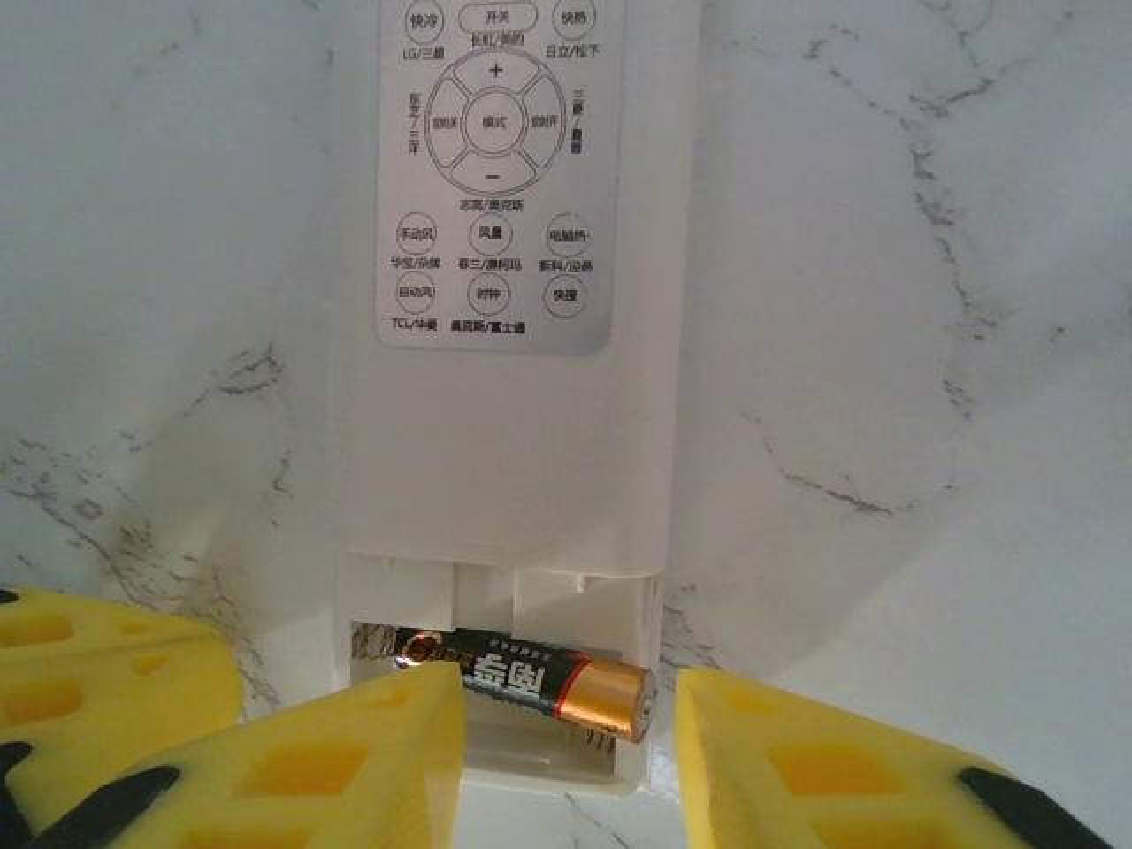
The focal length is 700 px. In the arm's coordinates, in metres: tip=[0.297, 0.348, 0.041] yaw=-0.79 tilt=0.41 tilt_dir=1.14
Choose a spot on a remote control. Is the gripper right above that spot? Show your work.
Remote control: at (504, 443)
Where the gripper would land: (579, 672)
Error right in the image ~ -0.012 m
Error up in the image ~ 0.033 m
Image right, in the arm's axes = (cos(yaw), sin(yaw)) = (cos(-0.79), sin(-0.79)) = (0.704, -0.710)
Image up, in the arm's axes = (-sin(yaw), cos(yaw)) = (0.710, 0.704)
Move = error right * image right + error up * image up = -0.012 * (0.704, -0.710) + 0.033 * (0.710, 0.704) = (0.015, 0.032) m
Target = tip + move = (0.297, 0.348) + (0.015, 0.032) = (0.312, 0.380) m
Distance to move = sqrt(0.015**2 + 0.032**2) = 0.035 m
Lined up (within 0.02 m)? 0.035 >= 0.02, so no
